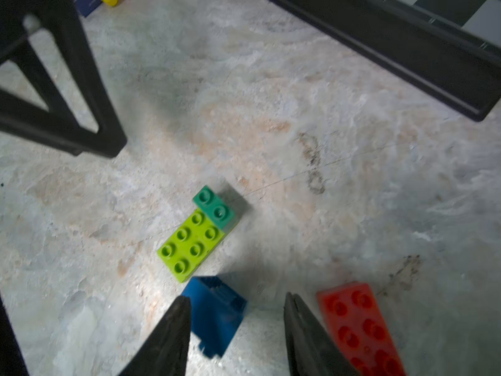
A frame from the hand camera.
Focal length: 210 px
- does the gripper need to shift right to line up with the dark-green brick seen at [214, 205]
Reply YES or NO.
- NO.
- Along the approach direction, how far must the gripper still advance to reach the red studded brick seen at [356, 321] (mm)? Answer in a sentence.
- The approach-axis offset between the TCP and the red studded brick seen at [356, 321] is 19 millimetres.
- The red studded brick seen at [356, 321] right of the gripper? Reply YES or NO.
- YES.
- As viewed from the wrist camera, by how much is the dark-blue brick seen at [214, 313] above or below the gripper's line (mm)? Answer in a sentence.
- In the eye-in-hand camera, the up/down gap between the gripper's aim and the dark-blue brick seen at [214, 313] is 21 millimetres down.
